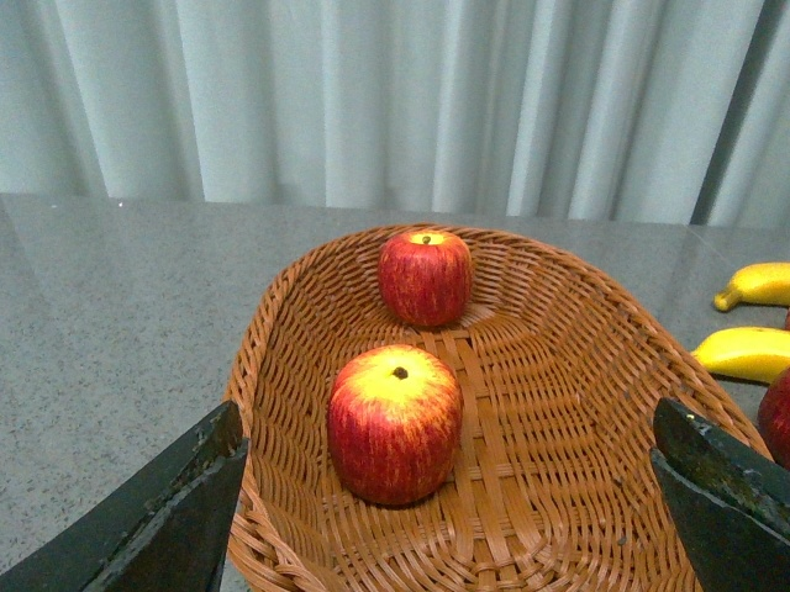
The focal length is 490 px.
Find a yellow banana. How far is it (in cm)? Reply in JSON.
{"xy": [760, 283], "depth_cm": 44.4}
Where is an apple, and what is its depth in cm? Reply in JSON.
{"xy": [396, 403], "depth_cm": 22.1}
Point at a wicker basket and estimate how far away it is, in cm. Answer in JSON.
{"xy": [549, 505], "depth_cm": 24.5}
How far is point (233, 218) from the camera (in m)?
0.614
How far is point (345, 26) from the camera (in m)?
0.544
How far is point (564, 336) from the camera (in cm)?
35.3
